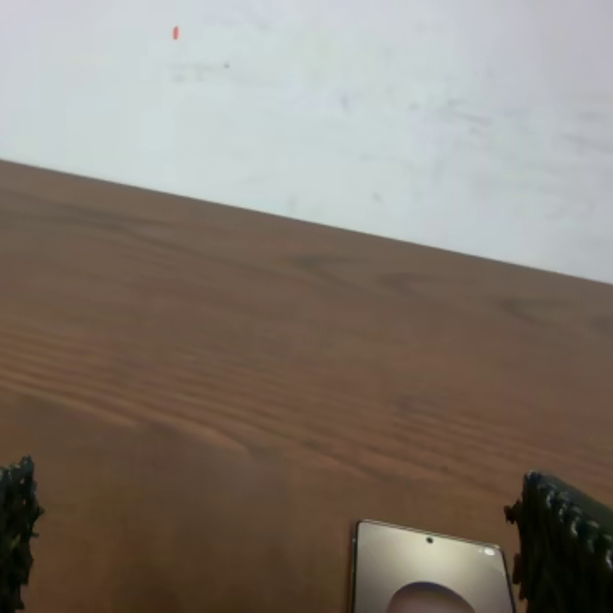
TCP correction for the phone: 6.5 cm to the right, then 15.8 cm down.
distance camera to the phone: 26.4 cm.
